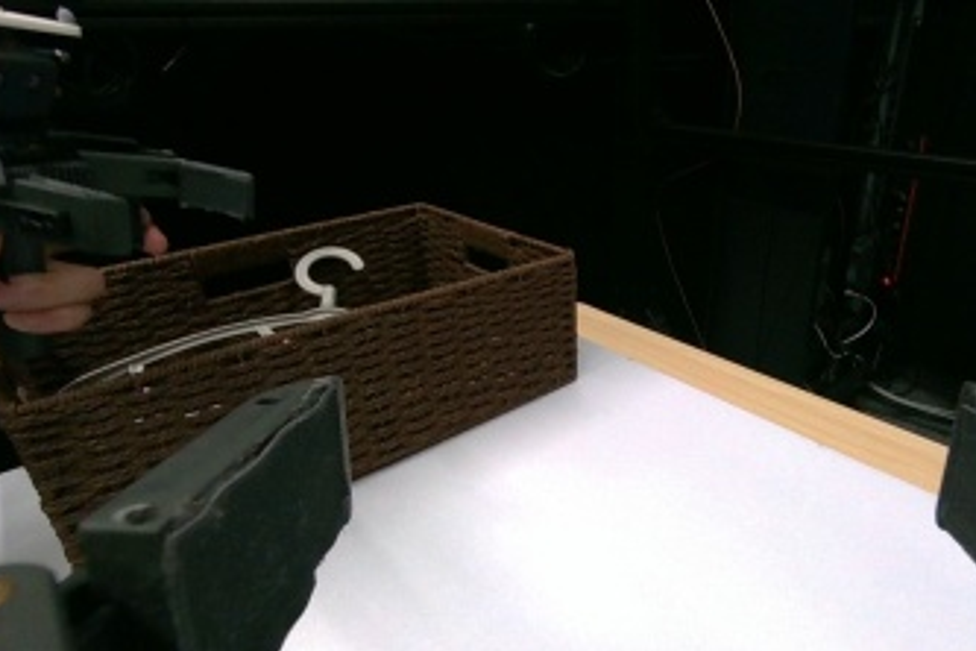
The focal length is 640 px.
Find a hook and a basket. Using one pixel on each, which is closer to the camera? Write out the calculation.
Hook: pixel (326, 253), depth: about 63.0 cm
Basket: pixel (449, 344), depth: about 47.0 cm
Compare the depths: 47.0 < 63.0
Closer to the camera: basket
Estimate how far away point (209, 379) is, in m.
0.370
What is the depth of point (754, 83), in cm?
140.9
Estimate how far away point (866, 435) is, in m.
0.518
